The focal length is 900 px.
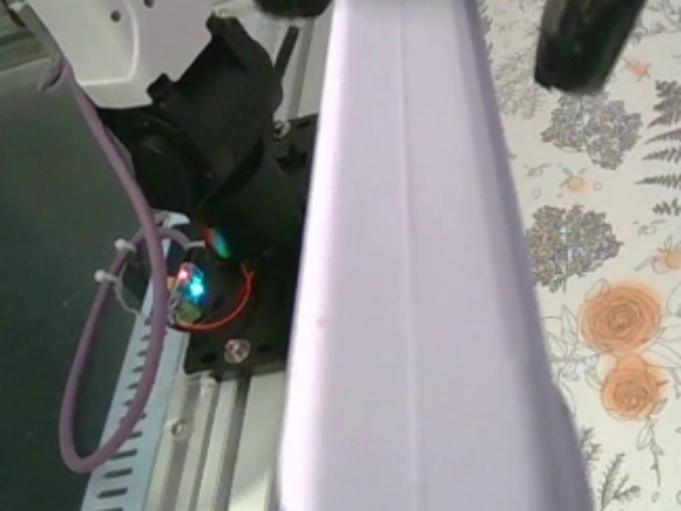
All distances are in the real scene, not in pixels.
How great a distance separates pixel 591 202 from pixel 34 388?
1.157 feet

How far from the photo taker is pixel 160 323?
45.8 cm

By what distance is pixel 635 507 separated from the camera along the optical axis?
378mm

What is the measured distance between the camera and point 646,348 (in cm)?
42.1

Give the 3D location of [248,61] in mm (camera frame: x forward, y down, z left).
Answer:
(470, -102, 47)

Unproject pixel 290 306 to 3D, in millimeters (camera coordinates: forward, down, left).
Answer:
(511, 28, 27)

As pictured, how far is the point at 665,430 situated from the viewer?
39.3 centimetres

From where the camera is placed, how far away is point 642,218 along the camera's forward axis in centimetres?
46.8

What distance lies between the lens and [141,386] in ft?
1.493

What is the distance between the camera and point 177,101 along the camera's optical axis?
439 mm

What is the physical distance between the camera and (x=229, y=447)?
48.7 centimetres

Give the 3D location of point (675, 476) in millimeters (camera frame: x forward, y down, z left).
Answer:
(379, 94, -143)

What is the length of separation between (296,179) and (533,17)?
20.5 cm

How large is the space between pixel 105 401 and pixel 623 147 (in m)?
0.333

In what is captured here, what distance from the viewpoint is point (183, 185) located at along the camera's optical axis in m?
0.470
